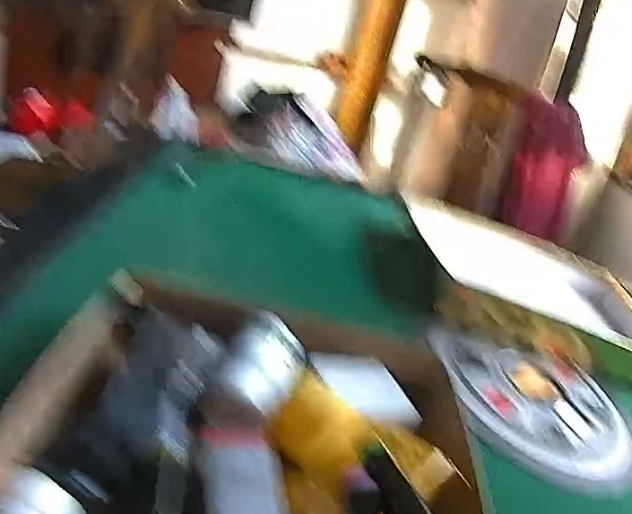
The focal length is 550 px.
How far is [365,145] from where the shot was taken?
2312mm

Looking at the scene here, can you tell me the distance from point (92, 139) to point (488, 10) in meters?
1.689

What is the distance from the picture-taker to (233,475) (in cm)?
20.0

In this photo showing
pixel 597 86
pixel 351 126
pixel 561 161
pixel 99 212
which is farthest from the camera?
pixel 351 126

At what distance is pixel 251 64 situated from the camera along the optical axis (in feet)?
7.390

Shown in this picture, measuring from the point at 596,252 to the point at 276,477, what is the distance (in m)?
2.154

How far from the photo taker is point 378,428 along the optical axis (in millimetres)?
250

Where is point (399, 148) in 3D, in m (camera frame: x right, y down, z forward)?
(0.349, -0.457, 2.255)

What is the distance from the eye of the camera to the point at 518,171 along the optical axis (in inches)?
53.34

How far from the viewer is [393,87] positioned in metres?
2.226

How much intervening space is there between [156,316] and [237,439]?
8.2 cm

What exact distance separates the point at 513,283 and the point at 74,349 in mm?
509

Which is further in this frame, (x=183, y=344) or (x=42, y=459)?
(x=183, y=344)

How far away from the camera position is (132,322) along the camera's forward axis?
0.264 metres

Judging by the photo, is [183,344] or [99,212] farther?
[99,212]

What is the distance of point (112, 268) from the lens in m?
0.389

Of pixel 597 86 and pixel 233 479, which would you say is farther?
pixel 597 86

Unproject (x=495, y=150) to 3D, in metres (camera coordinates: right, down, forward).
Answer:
(0.470, -0.295, 1.387)

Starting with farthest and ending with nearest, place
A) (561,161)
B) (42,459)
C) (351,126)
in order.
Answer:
(351,126)
(561,161)
(42,459)

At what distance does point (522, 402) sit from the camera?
38.7 centimetres

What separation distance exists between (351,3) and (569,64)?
2.923 feet

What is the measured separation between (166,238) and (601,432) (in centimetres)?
39.5

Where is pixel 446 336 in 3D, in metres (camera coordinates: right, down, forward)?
(0.109, 0.062, 0.444)
